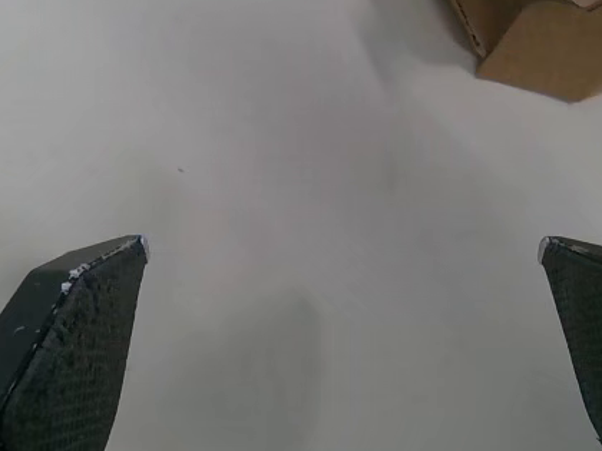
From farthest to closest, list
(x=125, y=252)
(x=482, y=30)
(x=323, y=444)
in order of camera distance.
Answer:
(x=482, y=30), (x=323, y=444), (x=125, y=252)

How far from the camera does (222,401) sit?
0.410ft

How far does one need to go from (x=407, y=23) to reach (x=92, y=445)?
6.42 inches

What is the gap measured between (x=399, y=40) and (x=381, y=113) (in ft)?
0.105

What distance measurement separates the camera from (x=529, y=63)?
17.5cm

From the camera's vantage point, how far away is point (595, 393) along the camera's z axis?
8.6 centimetres

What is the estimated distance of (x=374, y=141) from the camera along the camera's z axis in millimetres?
165

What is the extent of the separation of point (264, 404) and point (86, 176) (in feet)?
0.230

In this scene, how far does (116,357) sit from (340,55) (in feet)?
0.403

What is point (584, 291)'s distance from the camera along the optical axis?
8.9 centimetres

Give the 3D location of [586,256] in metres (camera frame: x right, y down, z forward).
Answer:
(0.045, 0.005, 0.089)

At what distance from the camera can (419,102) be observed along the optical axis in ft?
0.577

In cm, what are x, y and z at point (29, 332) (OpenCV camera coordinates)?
(-3.1, 1.2, 6.4)

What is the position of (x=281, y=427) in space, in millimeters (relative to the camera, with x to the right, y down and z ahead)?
(-4, 45, 126)

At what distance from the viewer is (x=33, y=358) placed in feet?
0.201

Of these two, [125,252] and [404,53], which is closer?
[125,252]

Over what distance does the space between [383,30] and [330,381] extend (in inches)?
4.53

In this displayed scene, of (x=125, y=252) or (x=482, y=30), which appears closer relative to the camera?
(x=125, y=252)

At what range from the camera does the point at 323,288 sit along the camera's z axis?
143 millimetres

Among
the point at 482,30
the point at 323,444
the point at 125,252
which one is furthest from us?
the point at 482,30

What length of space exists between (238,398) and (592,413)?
7.1cm

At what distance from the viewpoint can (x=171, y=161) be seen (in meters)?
0.146
